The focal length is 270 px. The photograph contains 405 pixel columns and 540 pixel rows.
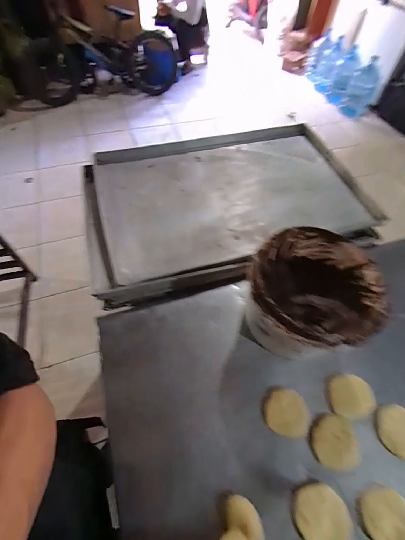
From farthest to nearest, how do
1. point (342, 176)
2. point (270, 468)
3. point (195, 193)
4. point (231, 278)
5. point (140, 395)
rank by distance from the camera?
point (342, 176), point (195, 193), point (231, 278), point (140, 395), point (270, 468)

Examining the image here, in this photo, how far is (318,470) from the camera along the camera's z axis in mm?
440

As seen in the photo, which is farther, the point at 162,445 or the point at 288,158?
the point at 288,158

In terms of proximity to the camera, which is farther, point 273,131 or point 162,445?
point 273,131

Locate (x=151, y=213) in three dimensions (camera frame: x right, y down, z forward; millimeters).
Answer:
(-136, -151, 724)

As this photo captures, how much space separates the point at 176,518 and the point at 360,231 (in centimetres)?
72.5

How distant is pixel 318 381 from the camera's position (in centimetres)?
51.1

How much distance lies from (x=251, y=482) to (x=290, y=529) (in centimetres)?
7.5

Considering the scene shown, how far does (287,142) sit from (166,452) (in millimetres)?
920

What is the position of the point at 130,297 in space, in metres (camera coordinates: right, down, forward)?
(-0.156, 0.060, 0.585)

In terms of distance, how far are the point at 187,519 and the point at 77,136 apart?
2.832m

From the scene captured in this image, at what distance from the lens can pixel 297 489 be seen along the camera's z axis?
1.402 feet

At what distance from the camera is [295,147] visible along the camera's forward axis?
88.9 cm

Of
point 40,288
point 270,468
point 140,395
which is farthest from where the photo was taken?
point 40,288

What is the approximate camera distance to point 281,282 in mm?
596

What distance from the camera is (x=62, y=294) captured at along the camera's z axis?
1.548 m

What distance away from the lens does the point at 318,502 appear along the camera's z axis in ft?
1.329

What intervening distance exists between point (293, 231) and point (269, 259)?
3.05 inches

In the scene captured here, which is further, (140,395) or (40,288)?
(40,288)

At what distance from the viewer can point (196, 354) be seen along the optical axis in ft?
1.785

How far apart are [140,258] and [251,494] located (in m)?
0.500

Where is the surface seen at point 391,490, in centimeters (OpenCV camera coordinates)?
(29.9, 35.0, 42.9)

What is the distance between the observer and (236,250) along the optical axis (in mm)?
661
